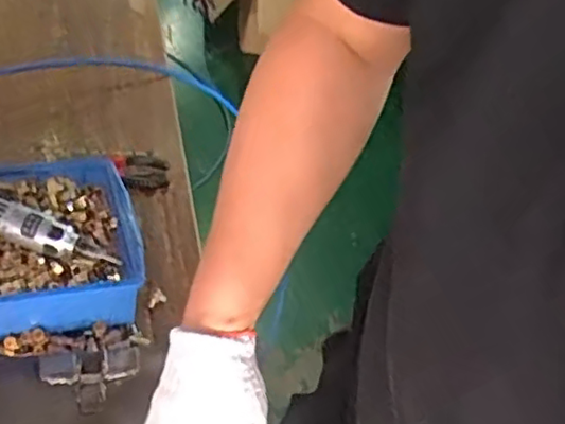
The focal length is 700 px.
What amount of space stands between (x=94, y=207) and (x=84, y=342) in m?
0.158

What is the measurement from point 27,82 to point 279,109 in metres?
0.668

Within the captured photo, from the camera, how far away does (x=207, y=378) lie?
1.430 feet

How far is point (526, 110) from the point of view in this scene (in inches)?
10.81

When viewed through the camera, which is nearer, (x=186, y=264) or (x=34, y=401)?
(x=34, y=401)

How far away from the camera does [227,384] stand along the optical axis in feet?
1.424

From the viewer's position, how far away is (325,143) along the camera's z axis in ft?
1.630

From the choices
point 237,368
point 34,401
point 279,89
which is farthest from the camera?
point 34,401

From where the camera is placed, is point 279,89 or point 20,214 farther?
point 20,214

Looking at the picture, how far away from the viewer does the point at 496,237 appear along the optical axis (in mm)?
290

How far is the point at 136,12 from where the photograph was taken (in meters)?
1.262

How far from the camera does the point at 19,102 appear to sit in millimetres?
1006

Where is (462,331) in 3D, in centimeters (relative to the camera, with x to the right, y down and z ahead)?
(7.5, 5.1, 31.0)

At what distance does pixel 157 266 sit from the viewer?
0.831 meters

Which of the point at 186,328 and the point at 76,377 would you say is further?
the point at 76,377

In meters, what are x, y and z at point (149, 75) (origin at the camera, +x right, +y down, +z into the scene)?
(-0.216, -0.218, 1.108)

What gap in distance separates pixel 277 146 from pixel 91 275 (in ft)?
1.055

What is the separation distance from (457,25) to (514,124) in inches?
2.01

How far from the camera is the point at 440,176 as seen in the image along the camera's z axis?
30.7 cm

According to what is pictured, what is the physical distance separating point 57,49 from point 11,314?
0.622 meters

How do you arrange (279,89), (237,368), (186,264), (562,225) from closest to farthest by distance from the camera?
(562,225), (237,368), (279,89), (186,264)

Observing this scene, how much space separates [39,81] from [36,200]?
0.324 m

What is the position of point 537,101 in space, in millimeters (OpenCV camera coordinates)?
(91, -40, 272)
